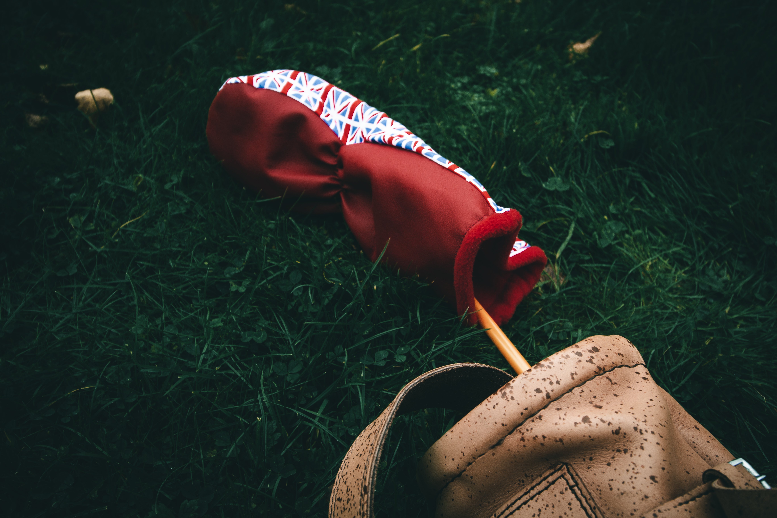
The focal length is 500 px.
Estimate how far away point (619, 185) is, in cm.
54.9
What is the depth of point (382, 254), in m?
0.44
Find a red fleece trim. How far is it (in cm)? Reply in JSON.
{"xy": [495, 268], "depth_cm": 43.1}
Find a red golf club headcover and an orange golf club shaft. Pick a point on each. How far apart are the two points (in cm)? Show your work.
Red golf club headcover: at (374, 186), depth: about 43.4 cm
Orange golf club shaft: at (501, 340), depth: about 40.7 cm
Gap across the image: about 16.4 cm
Depth gap = 43.4 - 40.7 = 2.7 cm
Straight-line distance = sqrt(gap across the image^2 + depth gap^2) = sqrt(16.4^2 + 2.7^2) = 16.6 cm
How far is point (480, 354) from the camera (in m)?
0.44
